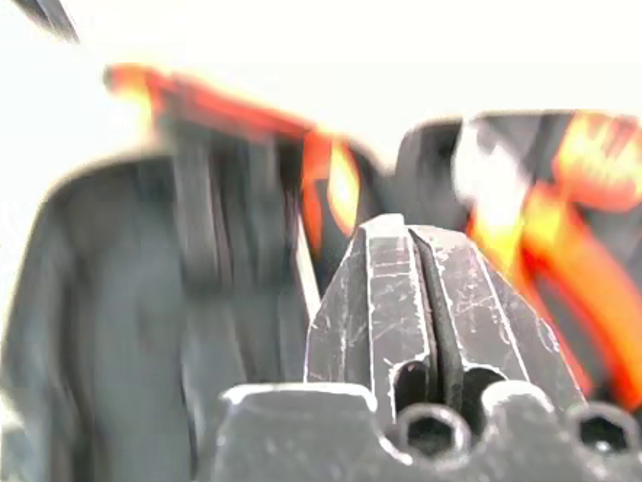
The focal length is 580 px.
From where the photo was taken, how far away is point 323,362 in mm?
66

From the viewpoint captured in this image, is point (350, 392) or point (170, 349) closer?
point (350, 392)

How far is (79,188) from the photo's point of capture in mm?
250

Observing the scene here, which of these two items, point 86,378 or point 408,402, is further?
point 86,378

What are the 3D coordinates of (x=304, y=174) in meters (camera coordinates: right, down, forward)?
(-0.006, -0.027, 0.231)

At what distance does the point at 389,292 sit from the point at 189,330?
0.159 meters

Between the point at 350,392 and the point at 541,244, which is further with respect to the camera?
the point at 541,244

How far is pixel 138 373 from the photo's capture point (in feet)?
0.713

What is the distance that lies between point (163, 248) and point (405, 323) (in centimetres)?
18.7

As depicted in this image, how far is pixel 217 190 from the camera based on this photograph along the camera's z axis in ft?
0.730

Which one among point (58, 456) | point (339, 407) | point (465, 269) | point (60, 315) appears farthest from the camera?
point (60, 315)

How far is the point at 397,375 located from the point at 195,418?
6.30 inches

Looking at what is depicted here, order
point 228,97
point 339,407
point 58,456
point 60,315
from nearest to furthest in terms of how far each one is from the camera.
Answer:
point 339,407 < point 58,456 < point 60,315 < point 228,97

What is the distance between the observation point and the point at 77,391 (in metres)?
0.207

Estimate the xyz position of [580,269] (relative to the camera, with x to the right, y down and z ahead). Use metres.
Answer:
(0.094, 0.010, 0.203)

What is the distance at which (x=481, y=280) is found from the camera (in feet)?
0.236

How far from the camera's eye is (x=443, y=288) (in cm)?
7.1

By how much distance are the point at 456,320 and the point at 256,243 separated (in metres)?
0.152

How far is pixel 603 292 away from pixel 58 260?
0.203 meters

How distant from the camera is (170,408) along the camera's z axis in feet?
0.689

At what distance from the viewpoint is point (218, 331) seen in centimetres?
20.2

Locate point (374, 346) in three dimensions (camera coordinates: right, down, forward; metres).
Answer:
(0.006, 0.011, 0.063)
